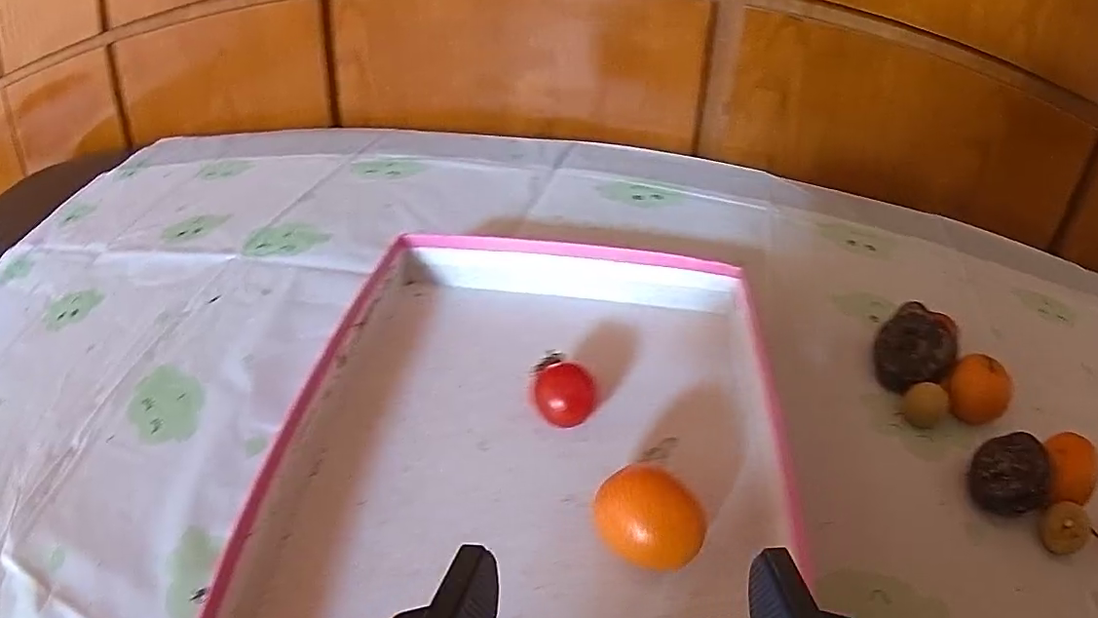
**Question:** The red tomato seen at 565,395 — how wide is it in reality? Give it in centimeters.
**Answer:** About 3.1 centimeters, judging by the image.

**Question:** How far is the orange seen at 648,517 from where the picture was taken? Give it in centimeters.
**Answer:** 19.4 centimeters.

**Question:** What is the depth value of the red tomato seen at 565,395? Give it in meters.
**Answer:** That's 0.244 meters.

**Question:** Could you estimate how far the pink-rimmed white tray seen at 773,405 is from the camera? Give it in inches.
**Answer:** Looks like 9.5 inches.

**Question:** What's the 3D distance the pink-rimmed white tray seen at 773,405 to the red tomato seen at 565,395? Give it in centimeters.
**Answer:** About 8.5 centimeters apart.

